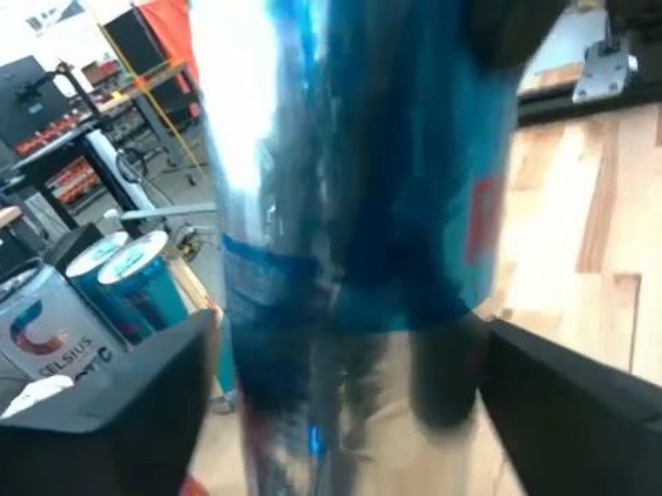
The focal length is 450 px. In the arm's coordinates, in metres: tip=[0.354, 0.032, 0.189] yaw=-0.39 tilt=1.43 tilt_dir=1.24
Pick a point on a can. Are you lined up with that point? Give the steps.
Can: at (32, 316)
Where the gripper would land if lowered straight down: below the image
Offset right in the image ≈ -0.202 m
Offset up in the image ≈ 0.134 m
Image right, in the arm's axes = (cos(yaw), sin(yaw)) = (cos(-0.39), sin(-0.39)) = (0.925, -0.380)
Image up, in the arm's axes = (-sin(yaw), cos(yaw)) = (0.380, 0.925)
Move = offset right * image right + offset up * image up = -0.202 * (0.925, -0.380) + 0.134 * (0.380, 0.925) = (-0.136, 0.201) m
New position = tip + move = (0.354, 0.032) + (-0.136, 0.201) = (0.218, 0.233) m
Distance to move = sqrt((-0.136)^2 + 0.201^2) = 0.243 m
Lined up (within 0.02 m)? 0.243 >= 0.02, so no
